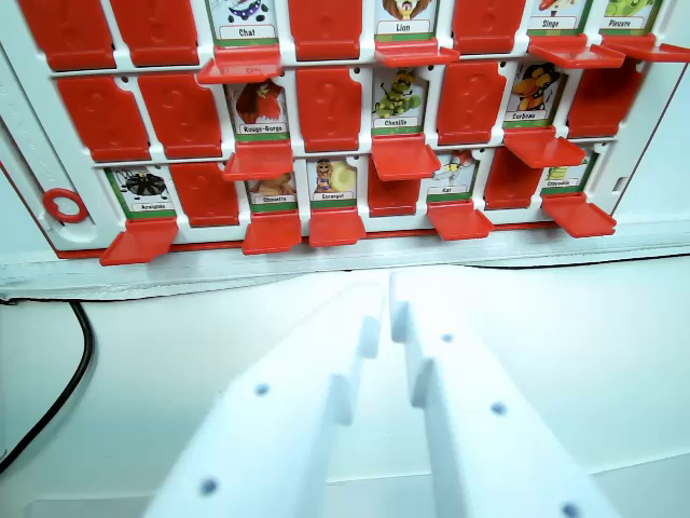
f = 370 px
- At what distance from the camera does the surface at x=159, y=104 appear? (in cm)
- 16.2 centimetres
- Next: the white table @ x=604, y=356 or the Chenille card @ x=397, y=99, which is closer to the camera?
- the Chenille card
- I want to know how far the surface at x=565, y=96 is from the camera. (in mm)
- 179 millimetres
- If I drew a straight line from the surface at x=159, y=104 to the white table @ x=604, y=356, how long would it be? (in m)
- 0.291 metres
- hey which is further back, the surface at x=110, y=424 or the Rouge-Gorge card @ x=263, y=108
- the surface at x=110, y=424
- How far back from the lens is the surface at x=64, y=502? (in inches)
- 8.4 inches
